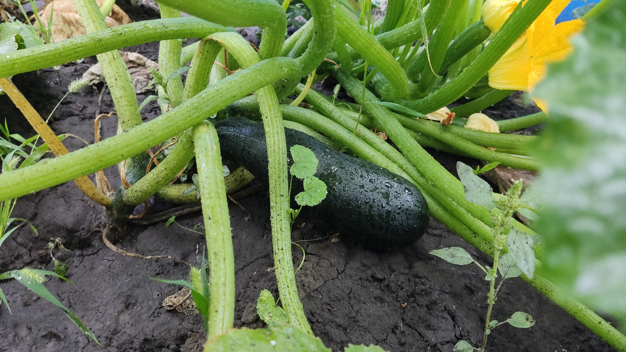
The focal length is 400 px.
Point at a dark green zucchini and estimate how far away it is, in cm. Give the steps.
Location: (347, 183)
Opposite edges: (215, 125), (424, 230)
Size in the image = √((424 − 215)² + (230 − 125)²) = 234 px
True size ≈ 23.7 cm
Distance = focal length × true size ÷ size in the image = 400 × 23.7 ÷ 234 = 40.5 cm
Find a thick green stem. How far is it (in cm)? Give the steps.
Location: (275, 182)
Opposite edges: (238, 34), (303, 330)
Size in the image = √((303 − 238)² + (330 − 34)²) = 303 px
True size ≈ 25.3 cm
Distance = focal length × true size ÷ size in the image = 400 × 25.3 ÷ 303 = 33.4 cm
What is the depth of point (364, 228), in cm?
40.3
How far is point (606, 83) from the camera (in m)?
0.142
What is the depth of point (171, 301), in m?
0.380
